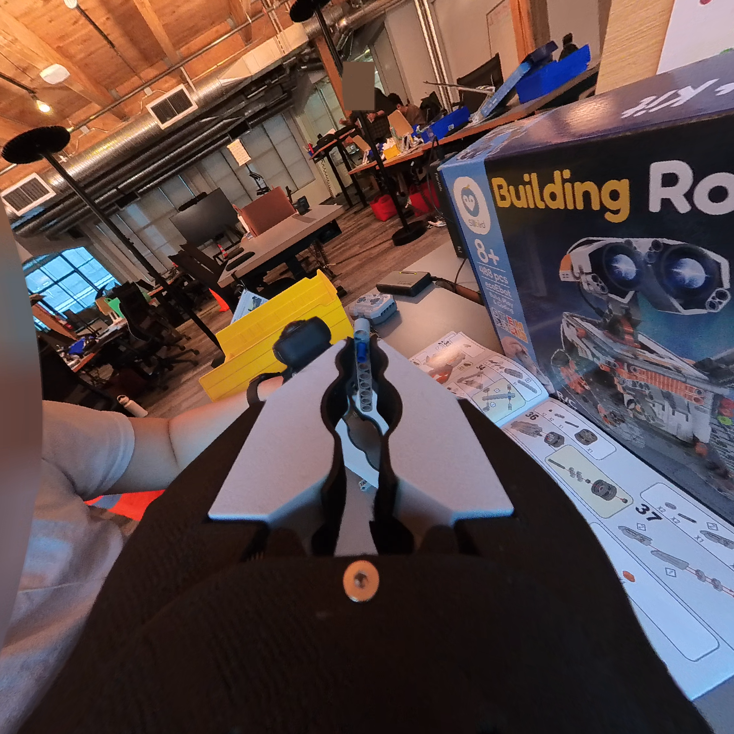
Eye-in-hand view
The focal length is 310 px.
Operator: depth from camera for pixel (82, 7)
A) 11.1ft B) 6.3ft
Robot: A
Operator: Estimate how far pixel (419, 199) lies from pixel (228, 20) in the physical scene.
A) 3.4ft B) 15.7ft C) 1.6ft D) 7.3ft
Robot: B
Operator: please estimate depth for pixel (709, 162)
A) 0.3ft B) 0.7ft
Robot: A
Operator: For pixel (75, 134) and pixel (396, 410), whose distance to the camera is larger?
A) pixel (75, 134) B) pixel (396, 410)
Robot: A
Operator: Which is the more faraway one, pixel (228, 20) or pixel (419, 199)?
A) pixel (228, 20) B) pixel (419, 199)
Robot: A
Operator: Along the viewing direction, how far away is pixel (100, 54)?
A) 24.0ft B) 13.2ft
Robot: B
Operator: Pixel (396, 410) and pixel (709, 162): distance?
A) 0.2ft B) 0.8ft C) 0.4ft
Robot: C
